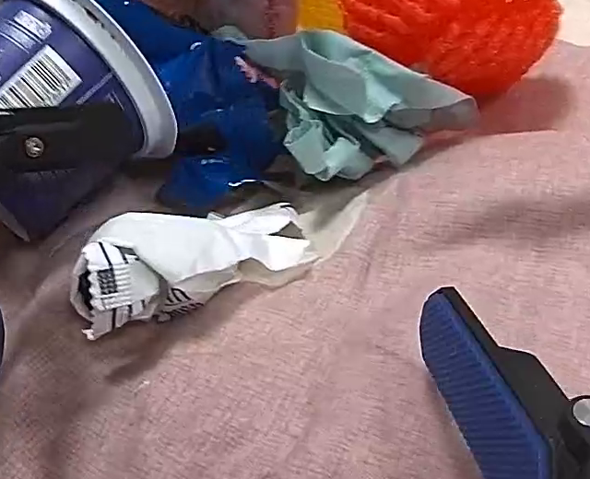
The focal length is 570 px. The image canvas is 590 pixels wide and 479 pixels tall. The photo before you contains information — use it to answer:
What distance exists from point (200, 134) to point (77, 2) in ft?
0.194

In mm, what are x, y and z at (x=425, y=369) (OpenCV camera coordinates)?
(32, 32, 132)

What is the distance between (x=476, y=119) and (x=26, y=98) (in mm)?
155

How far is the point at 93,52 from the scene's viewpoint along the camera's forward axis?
0.153m

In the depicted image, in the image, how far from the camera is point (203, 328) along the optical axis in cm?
14.9

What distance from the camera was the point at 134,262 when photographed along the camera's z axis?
13.4cm

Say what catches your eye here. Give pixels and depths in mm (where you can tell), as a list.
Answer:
- crumpled white wrapper (183,261): 142 mm
- orange net (451,21)
- blue wrapper (211,122): 182 mm

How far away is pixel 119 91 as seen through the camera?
0.514ft

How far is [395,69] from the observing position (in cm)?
18.2

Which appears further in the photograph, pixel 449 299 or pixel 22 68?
pixel 22 68

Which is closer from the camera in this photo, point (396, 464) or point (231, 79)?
point (396, 464)

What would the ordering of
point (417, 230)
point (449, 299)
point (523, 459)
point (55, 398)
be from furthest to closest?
point (417, 230), point (55, 398), point (449, 299), point (523, 459)

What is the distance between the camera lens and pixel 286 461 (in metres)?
0.117

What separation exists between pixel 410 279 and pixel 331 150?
52 mm

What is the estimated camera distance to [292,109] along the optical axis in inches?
7.43

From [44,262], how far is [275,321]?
0.280 feet

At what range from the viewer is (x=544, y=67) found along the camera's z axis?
21.4 cm

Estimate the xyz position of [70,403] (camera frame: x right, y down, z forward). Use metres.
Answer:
(-0.056, 0.044, 0.136)
